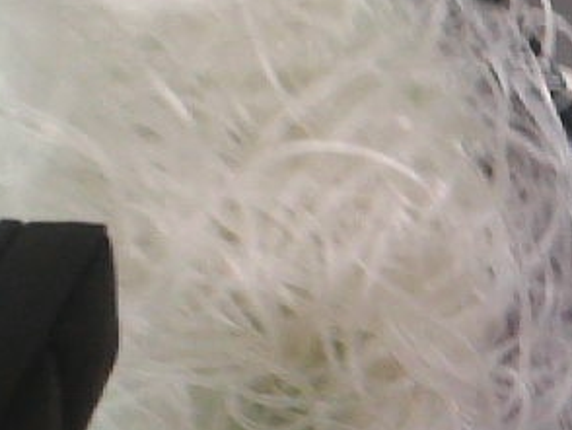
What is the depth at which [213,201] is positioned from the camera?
223 mm

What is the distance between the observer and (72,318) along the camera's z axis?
97 mm

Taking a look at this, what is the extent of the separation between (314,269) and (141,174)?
4.7 centimetres

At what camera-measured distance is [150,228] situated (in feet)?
0.721

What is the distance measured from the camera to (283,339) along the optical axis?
236 mm

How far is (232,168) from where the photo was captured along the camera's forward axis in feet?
0.739

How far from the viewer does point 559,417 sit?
0.952 ft

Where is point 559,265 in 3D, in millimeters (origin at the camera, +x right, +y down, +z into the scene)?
(86, 16, 299)

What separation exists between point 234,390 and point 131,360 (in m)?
0.025

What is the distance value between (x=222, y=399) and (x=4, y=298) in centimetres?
14.9

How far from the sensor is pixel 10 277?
99 mm

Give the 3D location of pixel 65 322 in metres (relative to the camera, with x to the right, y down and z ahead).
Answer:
(-0.020, 0.010, 0.096)

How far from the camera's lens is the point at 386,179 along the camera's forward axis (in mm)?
242

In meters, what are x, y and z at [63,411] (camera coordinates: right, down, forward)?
(-0.020, 0.018, 0.096)

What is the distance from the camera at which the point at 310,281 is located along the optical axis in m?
0.236
